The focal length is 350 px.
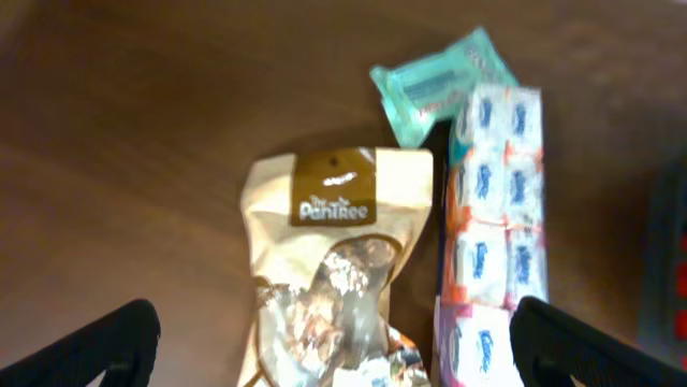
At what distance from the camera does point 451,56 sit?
0.307 meters

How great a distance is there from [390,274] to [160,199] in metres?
0.206

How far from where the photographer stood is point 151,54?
346 millimetres

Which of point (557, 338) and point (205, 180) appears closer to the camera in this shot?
point (557, 338)

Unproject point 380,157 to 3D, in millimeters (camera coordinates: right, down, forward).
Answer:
(29, -29, 274)

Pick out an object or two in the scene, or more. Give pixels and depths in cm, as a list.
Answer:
- long tissue multipack (494, 225): 22.9 cm
- tan Pantree snack bag (334, 281): 25.3 cm
- mint wipes pack (436, 80): 30.2 cm

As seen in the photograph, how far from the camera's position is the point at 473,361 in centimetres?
20.4

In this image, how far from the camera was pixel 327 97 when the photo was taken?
1.096 feet

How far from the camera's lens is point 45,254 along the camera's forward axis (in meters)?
0.286

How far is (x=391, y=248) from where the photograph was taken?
0.854 feet

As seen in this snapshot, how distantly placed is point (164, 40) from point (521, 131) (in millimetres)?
344

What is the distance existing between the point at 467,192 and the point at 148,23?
35.7cm

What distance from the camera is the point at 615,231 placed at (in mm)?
299

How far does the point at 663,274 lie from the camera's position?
288mm

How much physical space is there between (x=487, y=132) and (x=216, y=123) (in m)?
0.235

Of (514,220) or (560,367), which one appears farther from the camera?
(514,220)

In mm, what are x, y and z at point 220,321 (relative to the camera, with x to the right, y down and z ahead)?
(-97, 100, 273)

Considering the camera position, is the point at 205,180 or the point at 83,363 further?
the point at 205,180
